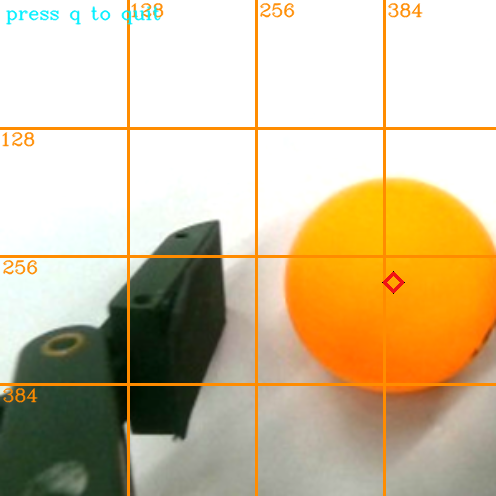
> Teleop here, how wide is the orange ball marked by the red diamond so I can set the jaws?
About 37 mm.
